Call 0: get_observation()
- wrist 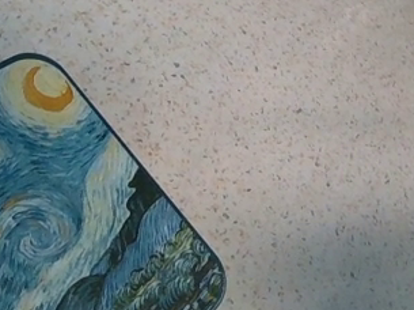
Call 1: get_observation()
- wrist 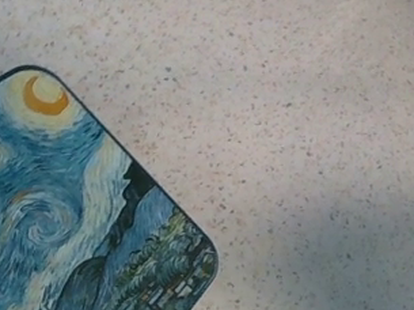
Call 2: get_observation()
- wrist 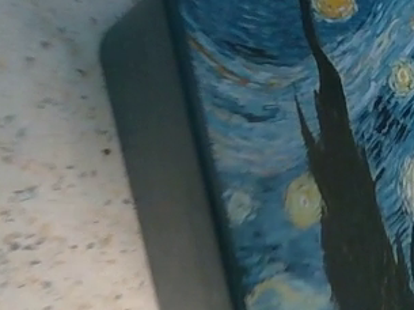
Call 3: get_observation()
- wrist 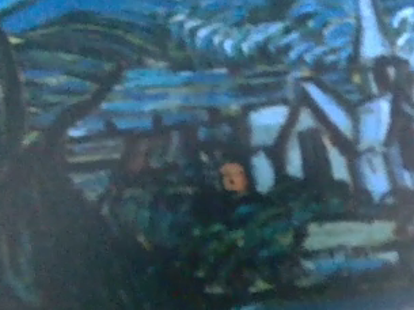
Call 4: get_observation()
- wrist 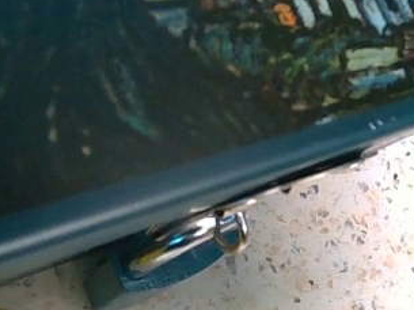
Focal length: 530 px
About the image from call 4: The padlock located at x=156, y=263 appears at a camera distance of ten centimetres.
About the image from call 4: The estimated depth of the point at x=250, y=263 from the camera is thirteen centimetres.
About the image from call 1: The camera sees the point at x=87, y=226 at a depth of twenty-two centimetres.
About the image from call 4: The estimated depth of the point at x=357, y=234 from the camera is fourteen centimetres.
